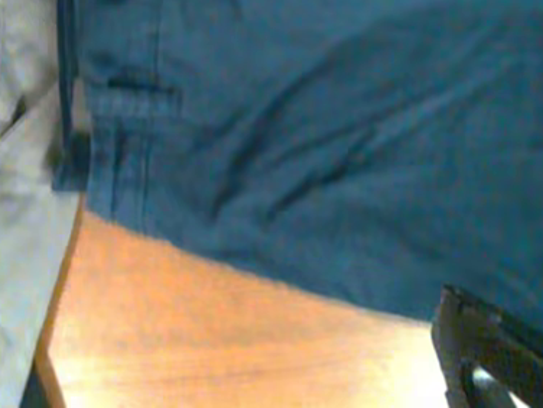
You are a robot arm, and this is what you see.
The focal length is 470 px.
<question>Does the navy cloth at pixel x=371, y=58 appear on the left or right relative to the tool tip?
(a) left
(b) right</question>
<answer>b</answer>
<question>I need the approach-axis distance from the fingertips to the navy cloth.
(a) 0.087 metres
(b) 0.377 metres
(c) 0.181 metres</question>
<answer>c</answer>
